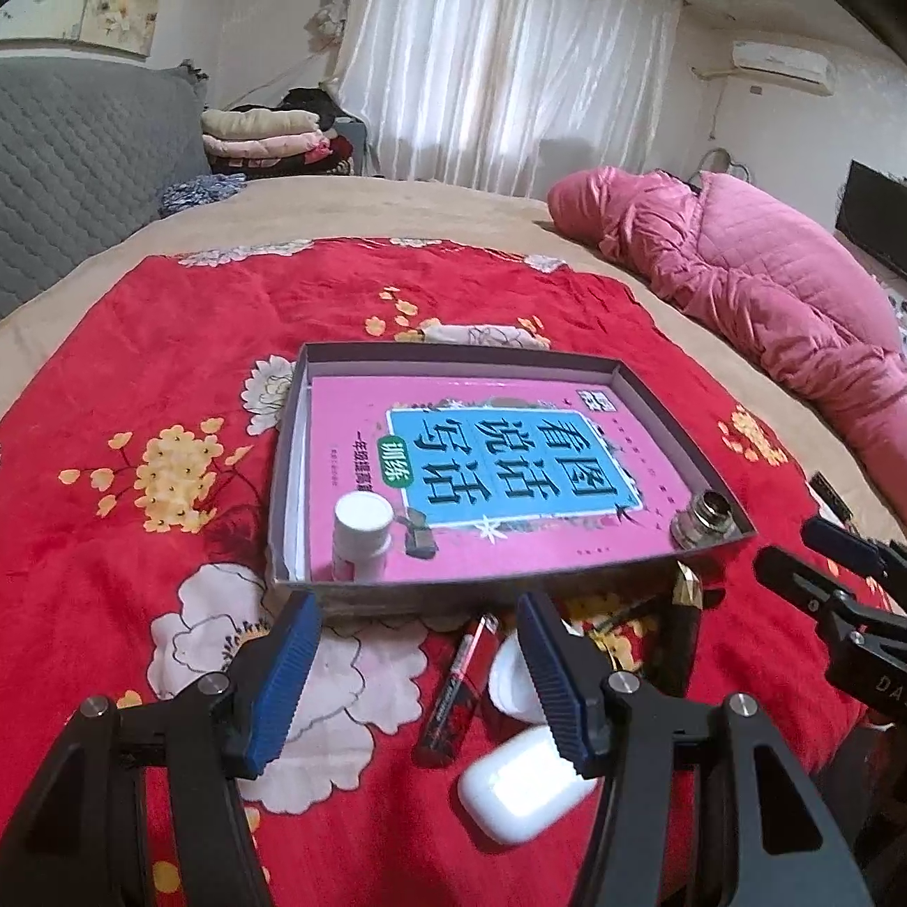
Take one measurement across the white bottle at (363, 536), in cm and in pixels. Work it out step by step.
True size ≈ 2.5 cm
Opposite edges: (333, 535), (390, 537)
Size in the image = √((390 - 333)² + (537 - 535)²) = 57 px
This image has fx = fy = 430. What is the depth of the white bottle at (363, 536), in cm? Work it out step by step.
Distance from the camera = focal length × true size / size in the image = 430 × 2.5 / 57 = 18.9 cm
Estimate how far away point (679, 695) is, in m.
0.175
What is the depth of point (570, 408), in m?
0.356
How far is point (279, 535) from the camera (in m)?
0.201
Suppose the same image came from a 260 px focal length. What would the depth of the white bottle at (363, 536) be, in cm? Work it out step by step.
Distance from the camera = focal length × true size / size in the image = 260 × 2.5 / 57 = 11.4 cm
